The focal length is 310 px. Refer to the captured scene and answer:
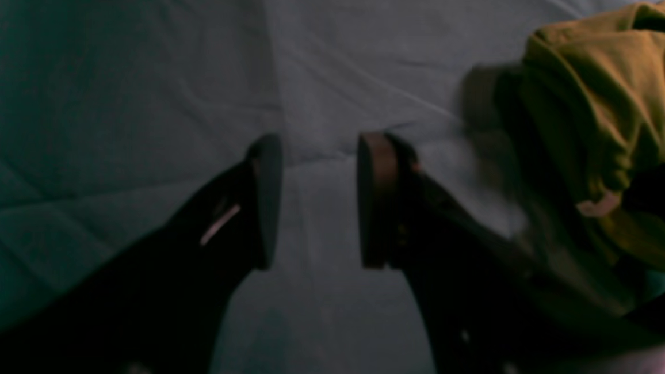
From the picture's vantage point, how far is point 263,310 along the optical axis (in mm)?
189

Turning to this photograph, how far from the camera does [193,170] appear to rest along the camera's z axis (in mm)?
189

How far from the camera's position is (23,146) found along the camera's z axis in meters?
0.17

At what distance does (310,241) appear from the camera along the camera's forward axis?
199 millimetres

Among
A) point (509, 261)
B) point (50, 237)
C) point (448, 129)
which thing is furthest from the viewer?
point (448, 129)

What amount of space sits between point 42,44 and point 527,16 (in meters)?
0.34

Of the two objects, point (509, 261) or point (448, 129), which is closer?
point (509, 261)

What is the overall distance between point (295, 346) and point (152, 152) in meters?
0.14

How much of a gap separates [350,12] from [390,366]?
0.24 meters

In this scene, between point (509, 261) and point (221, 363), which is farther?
point (221, 363)

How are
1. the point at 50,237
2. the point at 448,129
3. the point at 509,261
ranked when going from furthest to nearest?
the point at 448,129 → the point at 50,237 → the point at 509,261

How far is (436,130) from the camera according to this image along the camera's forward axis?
0.23 metres

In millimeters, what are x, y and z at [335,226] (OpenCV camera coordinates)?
(2, 26, 204)

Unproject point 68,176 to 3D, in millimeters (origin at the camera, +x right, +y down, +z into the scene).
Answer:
(-149, -6, 174)

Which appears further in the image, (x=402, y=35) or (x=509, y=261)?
(x=402, y=35)

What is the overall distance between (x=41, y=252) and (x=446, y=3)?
1.033 feet

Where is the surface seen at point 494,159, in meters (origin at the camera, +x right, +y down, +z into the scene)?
(0.120, -0.021, 0.232)

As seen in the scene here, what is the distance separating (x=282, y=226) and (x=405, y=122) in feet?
0.37

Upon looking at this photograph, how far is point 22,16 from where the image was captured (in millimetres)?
180

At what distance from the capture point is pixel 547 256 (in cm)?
23.1

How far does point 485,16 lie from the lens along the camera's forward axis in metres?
0.25

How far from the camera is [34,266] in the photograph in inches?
6.55

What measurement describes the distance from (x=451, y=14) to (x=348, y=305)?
0.23m
